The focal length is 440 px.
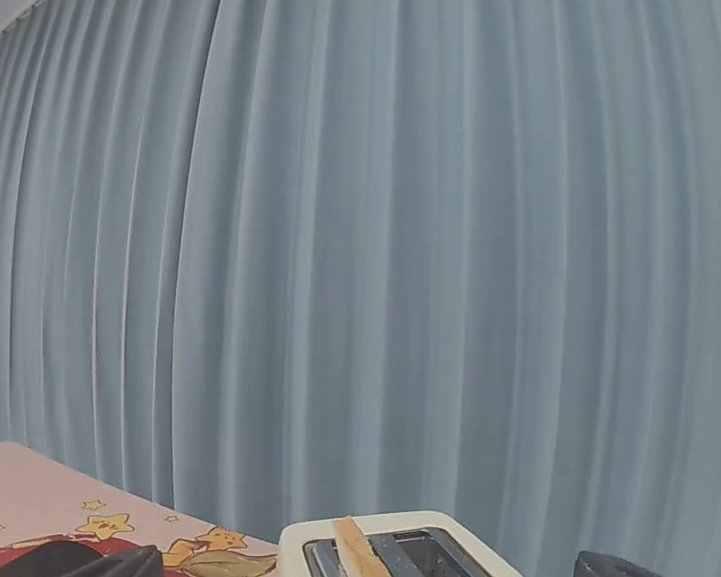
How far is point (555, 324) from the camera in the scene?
0.844 metres

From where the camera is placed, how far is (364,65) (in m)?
1.087

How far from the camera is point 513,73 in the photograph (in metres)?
0.947

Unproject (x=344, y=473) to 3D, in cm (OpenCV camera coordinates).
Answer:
(-4.2, 45.7, 102.0)

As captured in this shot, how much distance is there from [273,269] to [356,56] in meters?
0.607

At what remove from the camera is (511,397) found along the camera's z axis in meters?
0.888

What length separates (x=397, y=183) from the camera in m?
1.015

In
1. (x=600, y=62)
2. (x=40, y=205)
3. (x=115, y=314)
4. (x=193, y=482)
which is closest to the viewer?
(x=600, y=62)

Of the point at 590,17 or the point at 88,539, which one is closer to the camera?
the point at 88,539

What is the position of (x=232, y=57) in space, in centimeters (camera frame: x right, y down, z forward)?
(-39.1, -71.7, 125.9)

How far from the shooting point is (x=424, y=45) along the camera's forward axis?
1043mm

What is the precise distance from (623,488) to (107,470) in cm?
162.4

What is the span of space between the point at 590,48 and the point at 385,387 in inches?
36.08

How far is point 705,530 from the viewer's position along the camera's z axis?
0.690m

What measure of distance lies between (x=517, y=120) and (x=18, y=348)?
2.149 metres

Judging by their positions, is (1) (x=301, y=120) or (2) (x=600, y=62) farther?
(1) (x=301, y=120)

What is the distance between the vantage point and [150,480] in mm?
1258

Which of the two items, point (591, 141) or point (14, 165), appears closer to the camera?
point (591, 141)

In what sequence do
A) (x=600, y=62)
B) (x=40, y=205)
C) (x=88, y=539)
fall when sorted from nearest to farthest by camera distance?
(x=88, y=539) → (x=600, y=62) → (x=40, y=205)

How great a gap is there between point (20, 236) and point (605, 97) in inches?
89.79

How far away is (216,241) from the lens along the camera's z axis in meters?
1.220

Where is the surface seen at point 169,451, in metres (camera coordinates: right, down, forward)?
(-0.587, 0.485, 1.213)

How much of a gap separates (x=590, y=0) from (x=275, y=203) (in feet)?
3.099
